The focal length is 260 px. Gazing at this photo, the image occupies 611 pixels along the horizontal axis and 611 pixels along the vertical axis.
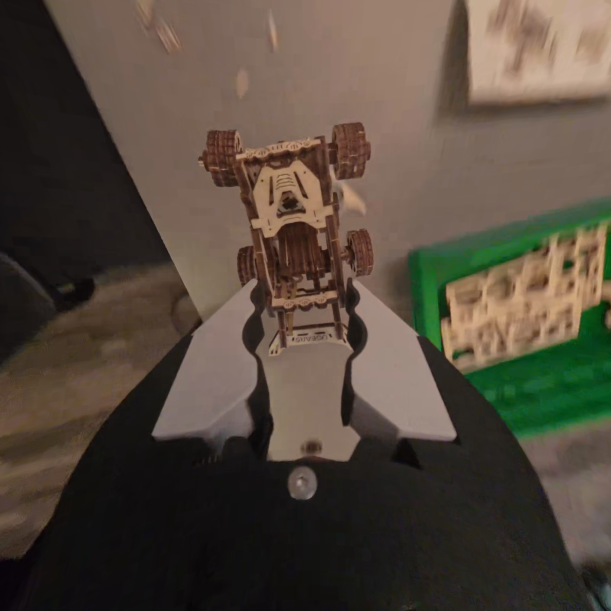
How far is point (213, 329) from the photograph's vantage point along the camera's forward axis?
0.310 feet

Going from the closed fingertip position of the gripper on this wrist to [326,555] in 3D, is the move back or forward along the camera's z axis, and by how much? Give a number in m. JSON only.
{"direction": "back", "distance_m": 0.112}

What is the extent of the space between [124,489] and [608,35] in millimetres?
413

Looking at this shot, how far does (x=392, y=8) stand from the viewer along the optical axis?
0.209 meters

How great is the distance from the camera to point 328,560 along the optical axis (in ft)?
0.133

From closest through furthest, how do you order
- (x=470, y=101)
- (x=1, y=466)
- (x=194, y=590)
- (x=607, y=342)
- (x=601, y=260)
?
(x=194, y=590), (x=470, y=101), (x=601, y=260), (x=607, y=342), (x=1, y=466)

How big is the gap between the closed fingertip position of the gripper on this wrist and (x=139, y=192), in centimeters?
20.8

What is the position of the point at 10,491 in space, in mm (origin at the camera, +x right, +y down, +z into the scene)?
(-1537, 969, 1335)

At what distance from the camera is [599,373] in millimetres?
298

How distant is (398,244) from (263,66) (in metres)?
0.204

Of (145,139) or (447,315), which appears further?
(447,315)

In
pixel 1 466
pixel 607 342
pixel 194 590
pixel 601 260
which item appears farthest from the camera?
pixel 1 466

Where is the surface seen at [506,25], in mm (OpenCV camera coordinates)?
(159, -221, 202)

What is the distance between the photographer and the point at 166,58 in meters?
0.211

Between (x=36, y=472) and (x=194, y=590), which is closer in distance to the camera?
(x=194, y=590)

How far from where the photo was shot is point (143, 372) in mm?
1110

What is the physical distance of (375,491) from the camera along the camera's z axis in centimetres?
4.8

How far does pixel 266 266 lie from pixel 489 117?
0.899 feet

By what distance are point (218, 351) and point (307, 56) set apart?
0.864 feet

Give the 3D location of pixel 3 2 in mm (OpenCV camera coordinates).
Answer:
(-228, -228, 193)

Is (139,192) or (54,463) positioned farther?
(54,463)

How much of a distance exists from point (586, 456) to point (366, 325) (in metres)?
2.364

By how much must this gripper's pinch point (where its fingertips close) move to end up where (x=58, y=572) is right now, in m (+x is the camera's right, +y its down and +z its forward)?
(-0.040, 0.058, -0.111)

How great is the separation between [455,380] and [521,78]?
27.9 centimetres

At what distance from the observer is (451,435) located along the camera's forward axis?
62 millimetres

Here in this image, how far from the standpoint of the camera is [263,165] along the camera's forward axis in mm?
107

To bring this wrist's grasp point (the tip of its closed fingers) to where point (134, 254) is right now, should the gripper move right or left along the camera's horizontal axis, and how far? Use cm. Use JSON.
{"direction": "left", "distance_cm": 21.6}
